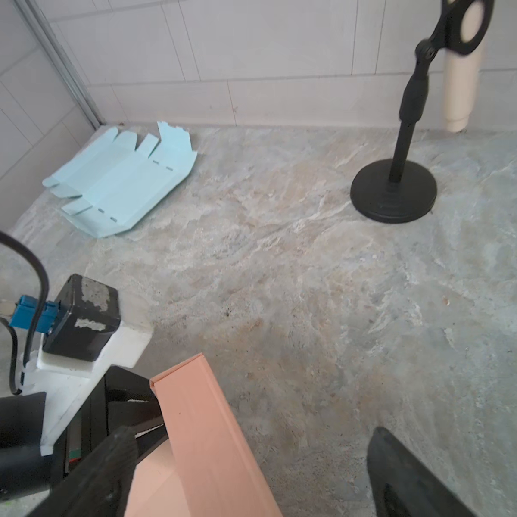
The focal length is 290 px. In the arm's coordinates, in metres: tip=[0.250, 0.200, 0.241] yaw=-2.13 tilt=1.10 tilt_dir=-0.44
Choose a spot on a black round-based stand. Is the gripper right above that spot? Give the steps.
Black round-based stand: at (388, 201)
Where the gripper would land: (297, 481)
Gap right in the picture ≈ 0.162 m
Gap up in the picture ≈ 0.302 m
Picture right, in the arm's axes = (cos(yaw), sin(yaw)) = (cos(-2.13), sin(-2.13)) = (-0.531, -0.848)
Picture up, in the arm's axes = (-sin(yaw), cos(yaw)) = (0.848, -0.531)
Move = gap right · picture right + gap up · picture up = 0.162 · (-0.531, -0.848) + 0.302 · (0.848, -0.531) = (0.170, -0.298) m
Goal = tip + move = (0.250, 0.200) + (0.170, -0.298) = (0.420, -0.098) m
Distance to move = √(0.170² + (-0.298)²) = 0.343 m
Lined up (within 0.02 m)? 0.343 ≥ 0.02, so no
